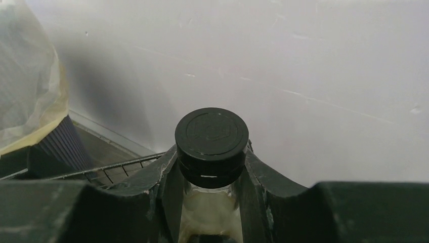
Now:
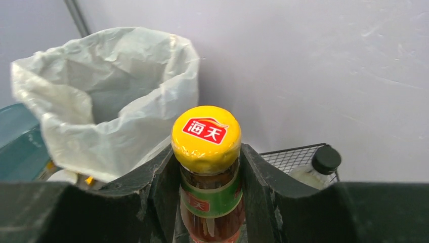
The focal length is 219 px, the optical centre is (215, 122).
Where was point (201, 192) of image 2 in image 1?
moved
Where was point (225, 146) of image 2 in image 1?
moved
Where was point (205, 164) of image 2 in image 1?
moved
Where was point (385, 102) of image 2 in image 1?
[340, 49]
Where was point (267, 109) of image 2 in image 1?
[181, 99]
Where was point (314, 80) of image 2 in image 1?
[223, 33]
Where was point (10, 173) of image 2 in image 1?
out of view
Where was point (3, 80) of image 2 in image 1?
out of view
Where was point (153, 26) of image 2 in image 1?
out of view
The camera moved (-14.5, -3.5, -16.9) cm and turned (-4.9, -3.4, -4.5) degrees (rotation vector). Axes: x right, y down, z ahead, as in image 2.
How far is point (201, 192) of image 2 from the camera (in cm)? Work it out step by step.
In image 1: it moved, so can't triangulate
Depth ≈ 11.3 cm
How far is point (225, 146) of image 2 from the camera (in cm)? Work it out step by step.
In image 1: it moved, so can't triangulate
Depth ≈ 9.8 cm
